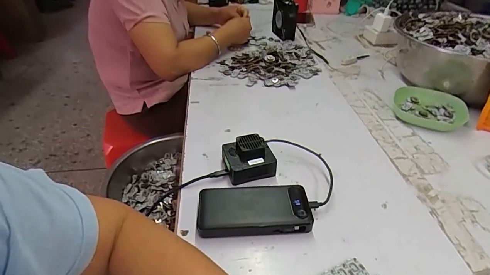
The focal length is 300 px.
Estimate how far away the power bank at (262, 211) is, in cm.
43.1
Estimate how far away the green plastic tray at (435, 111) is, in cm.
66.9
